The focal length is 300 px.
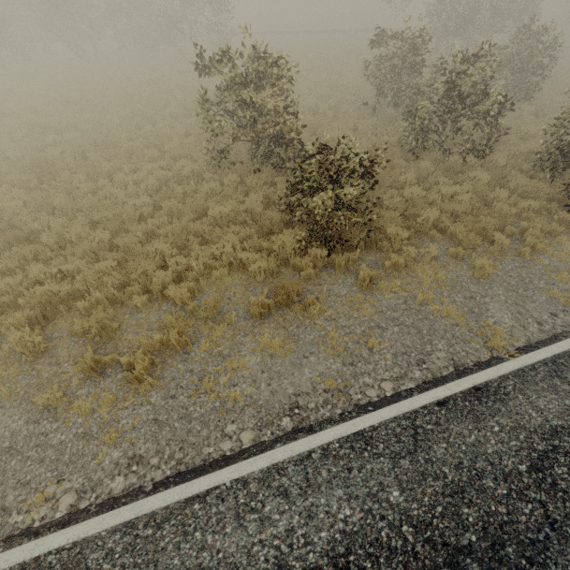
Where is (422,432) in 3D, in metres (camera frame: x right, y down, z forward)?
(1.93, 2.08, 4.20)

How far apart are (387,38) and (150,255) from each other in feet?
45.4

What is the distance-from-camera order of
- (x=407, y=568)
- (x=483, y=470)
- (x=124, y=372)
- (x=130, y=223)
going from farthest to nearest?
(x=130, y=223) → (x=124, y=372) → (x=483, y=470) → (x=407, y=568)

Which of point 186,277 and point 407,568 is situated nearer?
point 407,568

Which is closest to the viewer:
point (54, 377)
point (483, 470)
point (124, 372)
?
point (483, 470)

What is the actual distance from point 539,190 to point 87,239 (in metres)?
12.7

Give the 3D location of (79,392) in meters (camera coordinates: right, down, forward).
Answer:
(-3.33, 1.74, 4.83)

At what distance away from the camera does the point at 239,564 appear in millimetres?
3216

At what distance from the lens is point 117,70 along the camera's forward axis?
22.0 m

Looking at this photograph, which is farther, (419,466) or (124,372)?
(124,372)

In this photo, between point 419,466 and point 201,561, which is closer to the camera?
point 201,561

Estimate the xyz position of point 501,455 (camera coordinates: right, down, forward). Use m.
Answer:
(2.87, 2.26, 3.96)

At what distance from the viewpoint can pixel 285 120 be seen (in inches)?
336

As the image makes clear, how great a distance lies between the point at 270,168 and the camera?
9737 mm

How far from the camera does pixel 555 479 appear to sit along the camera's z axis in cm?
375

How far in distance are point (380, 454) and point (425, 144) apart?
11.2 m

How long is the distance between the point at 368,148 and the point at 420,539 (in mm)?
12061

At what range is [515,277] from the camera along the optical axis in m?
6.71

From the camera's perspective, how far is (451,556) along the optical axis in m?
3.24

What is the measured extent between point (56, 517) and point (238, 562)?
2.34 meters

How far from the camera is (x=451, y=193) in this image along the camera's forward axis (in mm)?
9154

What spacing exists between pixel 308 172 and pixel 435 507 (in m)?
6.23

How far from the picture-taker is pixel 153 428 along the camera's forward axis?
444 cm
